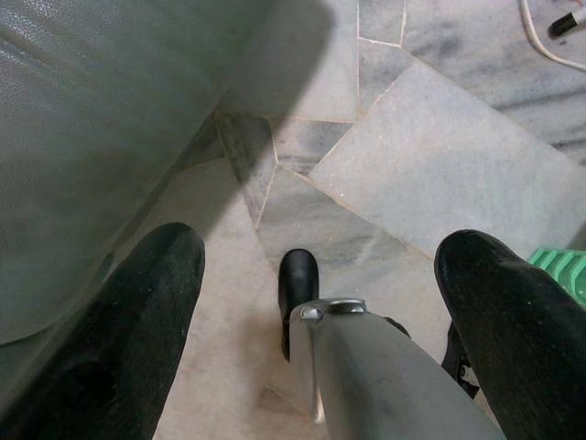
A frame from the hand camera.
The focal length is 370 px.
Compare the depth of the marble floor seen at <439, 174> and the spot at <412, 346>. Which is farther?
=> The marble floor seen at <439, 174>
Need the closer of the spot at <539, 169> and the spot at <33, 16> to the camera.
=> The spot at <33, 16>
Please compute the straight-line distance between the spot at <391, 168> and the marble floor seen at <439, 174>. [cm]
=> 8.8 cm
